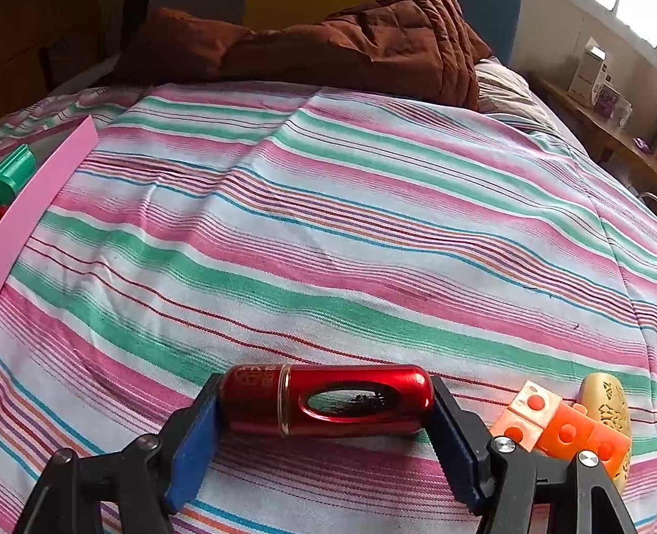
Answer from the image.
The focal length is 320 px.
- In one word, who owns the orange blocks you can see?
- Unknown
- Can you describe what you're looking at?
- A shiny red cylinder is between two black gripper jaws above a striped bed, with orange blocks and a carved tan object on the right, part of a pink box on the left and a bunched-up brown cover at the back.
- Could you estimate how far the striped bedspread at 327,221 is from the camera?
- 18.1 cm.
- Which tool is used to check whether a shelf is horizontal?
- A spirit level
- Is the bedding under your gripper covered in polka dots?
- No, it has a pattern of coloured stripes.
